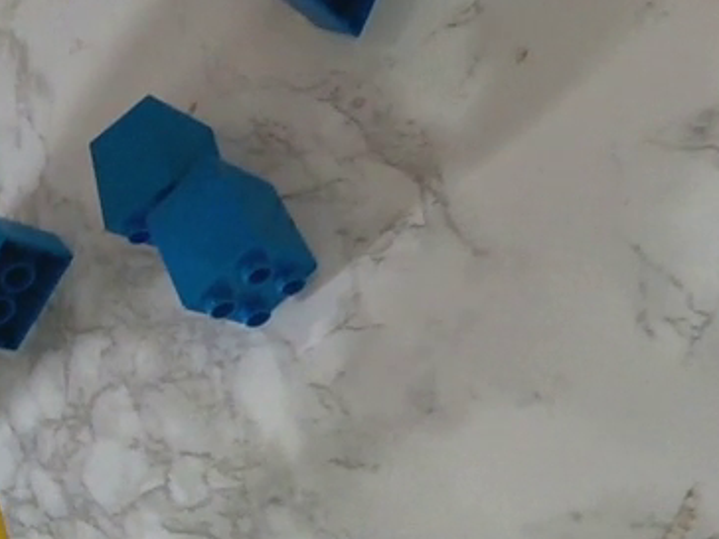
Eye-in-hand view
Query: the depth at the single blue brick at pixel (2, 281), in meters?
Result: 0.303
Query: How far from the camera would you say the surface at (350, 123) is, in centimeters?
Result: 25.5
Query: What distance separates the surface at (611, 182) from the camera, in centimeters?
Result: 20.1
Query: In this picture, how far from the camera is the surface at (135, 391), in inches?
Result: 11.1
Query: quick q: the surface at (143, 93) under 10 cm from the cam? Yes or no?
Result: No
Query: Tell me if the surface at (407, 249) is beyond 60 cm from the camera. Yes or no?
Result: No
